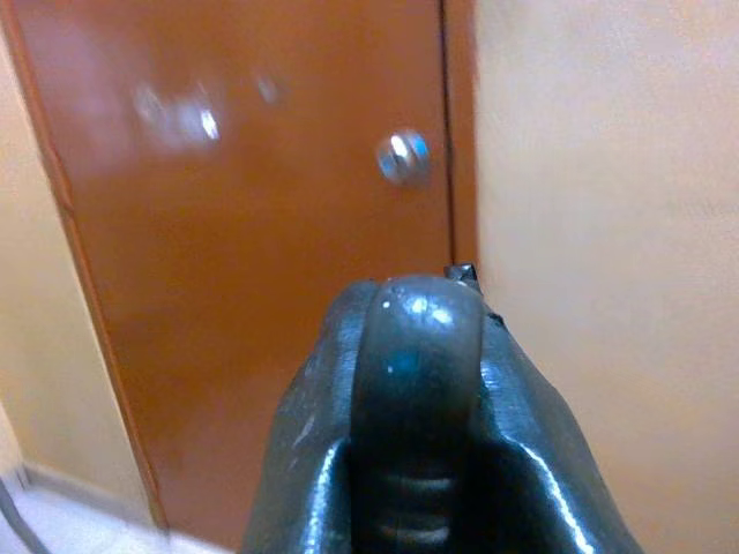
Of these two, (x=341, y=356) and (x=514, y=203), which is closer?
(x=341, y=356)

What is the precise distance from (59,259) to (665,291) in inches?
43.16

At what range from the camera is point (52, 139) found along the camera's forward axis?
90.7cm

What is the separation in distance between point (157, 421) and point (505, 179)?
2.940 ft

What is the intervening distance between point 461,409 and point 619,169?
1.769ft

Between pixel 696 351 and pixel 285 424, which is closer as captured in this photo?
pixel 285 424

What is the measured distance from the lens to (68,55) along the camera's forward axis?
2.772ft

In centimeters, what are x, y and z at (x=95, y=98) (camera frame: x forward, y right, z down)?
(84.7, -49.1, -30.7)

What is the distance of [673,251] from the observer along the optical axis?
0.516 m

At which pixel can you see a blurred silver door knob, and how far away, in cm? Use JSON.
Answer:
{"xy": [403, 156], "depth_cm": 61.2}

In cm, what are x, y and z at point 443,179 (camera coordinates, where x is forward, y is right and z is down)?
(60.3, 9.5, -11.5)

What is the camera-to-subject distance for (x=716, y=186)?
1.574 feet

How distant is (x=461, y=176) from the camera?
59.4cm

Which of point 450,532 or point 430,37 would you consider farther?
point 430,37

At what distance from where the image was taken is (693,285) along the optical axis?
51.8 cm

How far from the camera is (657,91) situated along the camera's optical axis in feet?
1.552

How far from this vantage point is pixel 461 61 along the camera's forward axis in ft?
1.797

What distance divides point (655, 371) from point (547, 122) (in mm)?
322
